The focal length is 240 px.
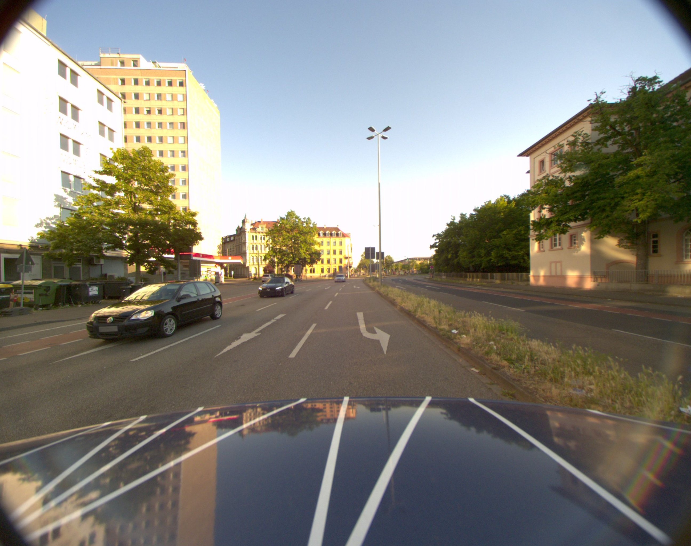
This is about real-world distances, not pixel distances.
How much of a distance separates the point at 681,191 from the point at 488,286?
44.8 ft

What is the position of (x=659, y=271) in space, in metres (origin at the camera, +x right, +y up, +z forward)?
(21.15, 0.32, 16.40)

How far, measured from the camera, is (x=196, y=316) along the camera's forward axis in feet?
24.5

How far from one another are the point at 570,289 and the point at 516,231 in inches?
425

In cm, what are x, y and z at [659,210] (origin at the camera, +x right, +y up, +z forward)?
(1777, 369, 1378)

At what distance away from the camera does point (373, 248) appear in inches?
2195

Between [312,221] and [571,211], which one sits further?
[312,221]

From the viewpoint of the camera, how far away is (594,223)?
14.7 meters

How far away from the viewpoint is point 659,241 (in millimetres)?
16339

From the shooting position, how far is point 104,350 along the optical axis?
5.87 meters

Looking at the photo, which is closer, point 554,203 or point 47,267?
point 554,203

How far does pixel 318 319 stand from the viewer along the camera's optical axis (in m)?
8.85

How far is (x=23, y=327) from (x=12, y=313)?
2.77m

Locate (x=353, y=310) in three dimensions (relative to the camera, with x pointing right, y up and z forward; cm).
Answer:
(28, -153, 1057)

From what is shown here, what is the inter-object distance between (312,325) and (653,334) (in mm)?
8999

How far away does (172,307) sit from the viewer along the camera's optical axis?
6.64 metres

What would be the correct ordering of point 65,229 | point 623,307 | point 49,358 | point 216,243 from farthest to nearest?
1. point 216,243
2. point 65,229
3. point 623,307
4. point 49,358

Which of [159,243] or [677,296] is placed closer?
[677,296]

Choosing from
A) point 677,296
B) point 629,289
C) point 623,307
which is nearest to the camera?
point 623,307

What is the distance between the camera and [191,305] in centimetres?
727

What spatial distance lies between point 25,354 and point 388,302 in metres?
11.9

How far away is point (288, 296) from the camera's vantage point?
1866 cm

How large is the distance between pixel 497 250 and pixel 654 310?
19.5 meters
